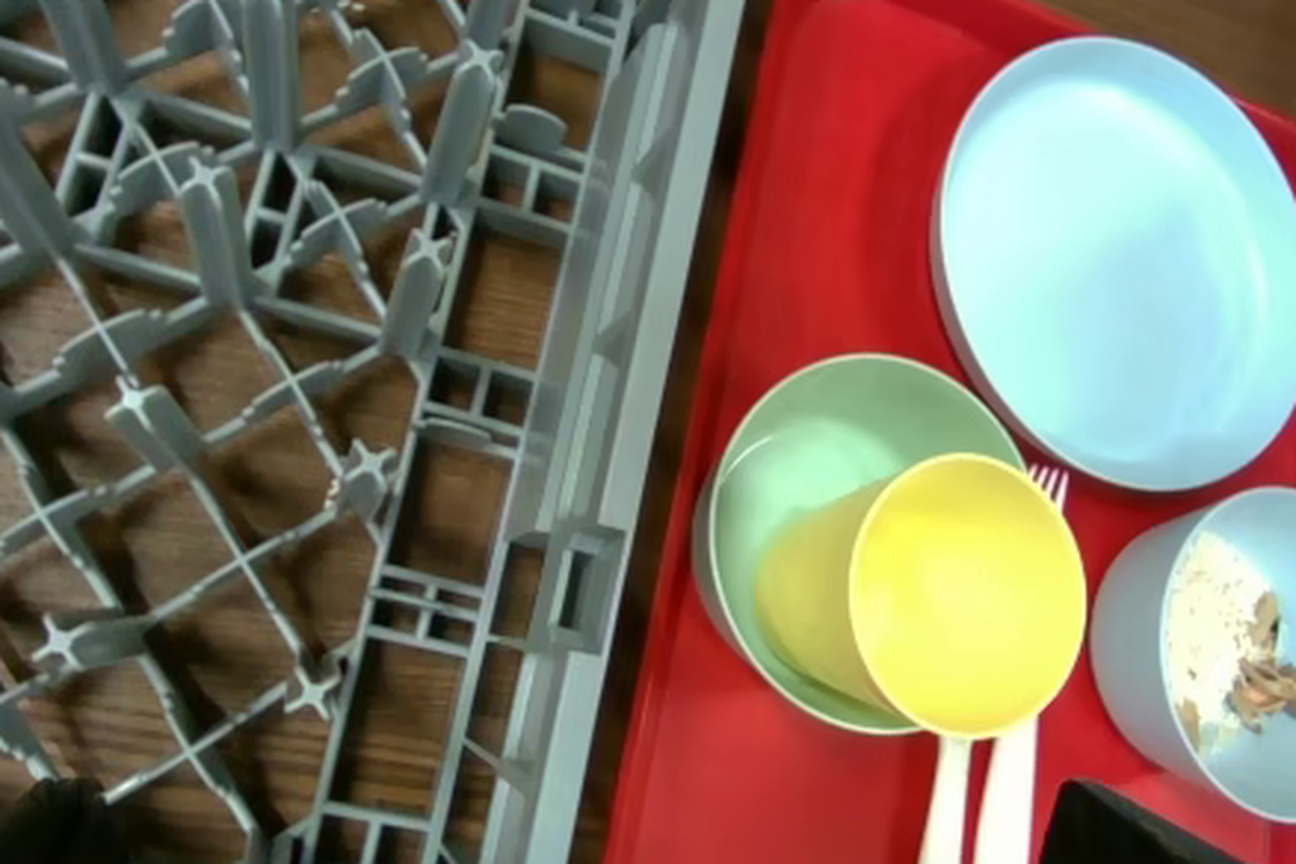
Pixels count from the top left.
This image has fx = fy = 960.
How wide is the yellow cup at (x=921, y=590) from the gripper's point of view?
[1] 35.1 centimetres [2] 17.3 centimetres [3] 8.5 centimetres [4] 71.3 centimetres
3
